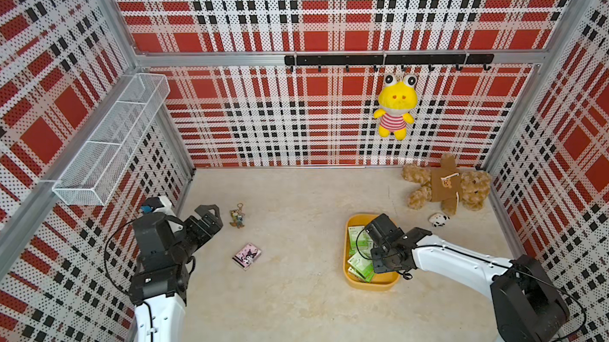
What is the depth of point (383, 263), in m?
0.810
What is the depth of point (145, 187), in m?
0.994
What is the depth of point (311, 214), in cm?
109.9
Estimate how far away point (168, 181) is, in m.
1.145
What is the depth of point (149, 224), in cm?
55.3
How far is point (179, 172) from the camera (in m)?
1.226
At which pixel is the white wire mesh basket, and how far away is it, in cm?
(91, 175), 70.4 cm
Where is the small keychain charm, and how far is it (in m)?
(238, 220), 1.070 m
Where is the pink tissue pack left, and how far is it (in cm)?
(249, 254), 97.1 cm
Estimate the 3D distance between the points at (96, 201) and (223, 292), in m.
0.420
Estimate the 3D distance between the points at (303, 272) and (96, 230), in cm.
55.1
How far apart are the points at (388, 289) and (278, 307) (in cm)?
32.0
